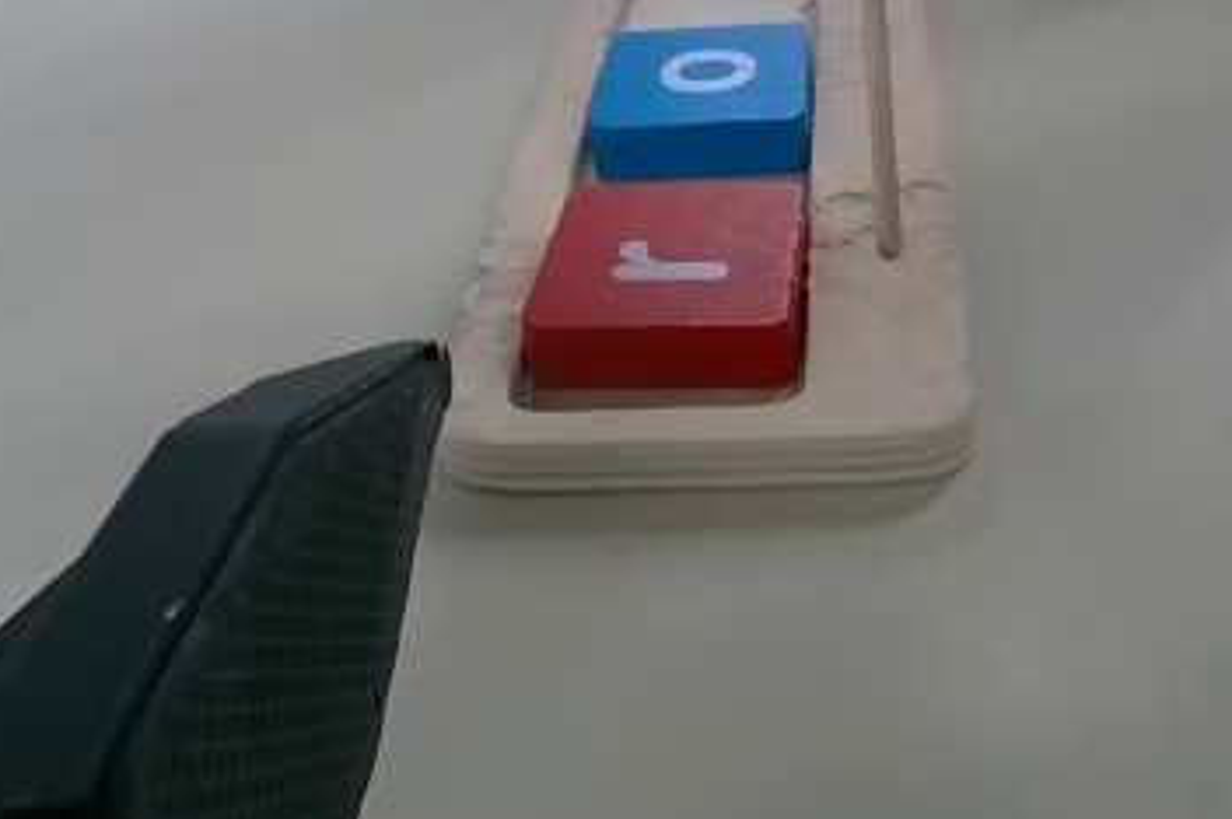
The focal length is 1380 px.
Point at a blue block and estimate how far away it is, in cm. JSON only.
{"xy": [694, 103], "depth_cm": 19.6}
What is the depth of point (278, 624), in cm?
7.0
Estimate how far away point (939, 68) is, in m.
0.226
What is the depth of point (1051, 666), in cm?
13.1
